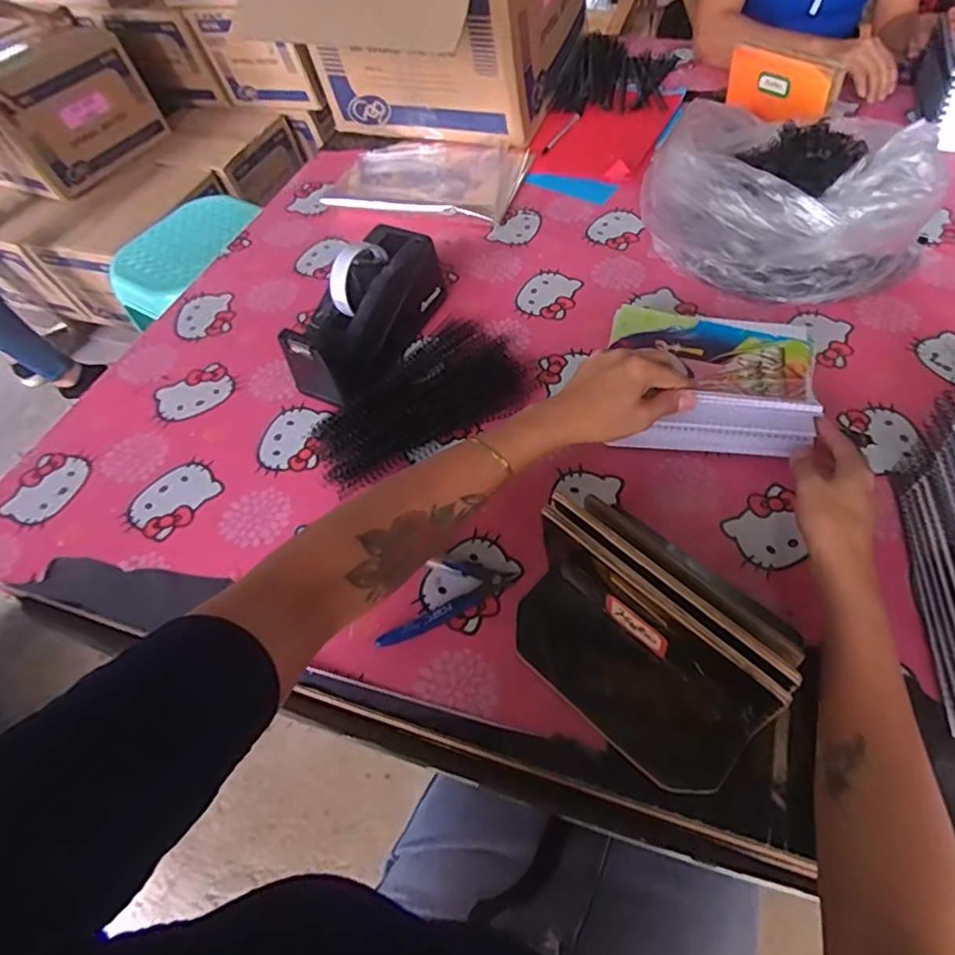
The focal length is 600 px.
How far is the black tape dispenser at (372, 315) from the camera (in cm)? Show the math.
Edges: (423, 234), (303, 395)
Physical span ≈ 21.9 cm
Span in pixels = sqrt((423 - 303)^2 + (395 - 234)^2) = 201 px
Depth = focal length * physical span / span in pixels = 600 * 21.9 / 201 = 65.4 cm
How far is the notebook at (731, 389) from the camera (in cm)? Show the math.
Edges: (608, 345), (813, 359)
Physical span ≈ 20.8 cm
Span in pixels = sqrt((813 - 608)^2 + (359 - 345)^2) = 205 px
Depth = focal length * physical span / span in pixels = 600 * 20.8 / 205 = 60.9 cm
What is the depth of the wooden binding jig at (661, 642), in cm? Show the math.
Edges: (541, 513), (797, 691)
Physical span ≈ 22.8 cm
Span in pixels = sqrt((797 - 541)^2 + (691 - 513)^2) = 312 px
Depth = focal length * physical span / span in pixels = 600 * 22.8 / 312 = 43.8 cm
